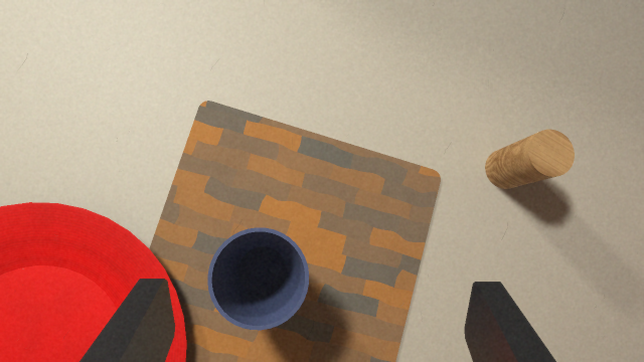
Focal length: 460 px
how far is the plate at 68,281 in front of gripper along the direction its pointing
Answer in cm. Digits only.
25.1

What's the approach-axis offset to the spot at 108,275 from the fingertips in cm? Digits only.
25.4

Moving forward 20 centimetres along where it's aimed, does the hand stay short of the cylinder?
yes

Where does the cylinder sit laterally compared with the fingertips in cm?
right by 18.0

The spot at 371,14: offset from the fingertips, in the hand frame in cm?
right by 5.3, up by 1.9, forward by 43.6

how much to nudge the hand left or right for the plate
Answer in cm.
left by 23.1

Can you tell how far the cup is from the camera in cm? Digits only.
43.8

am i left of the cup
no

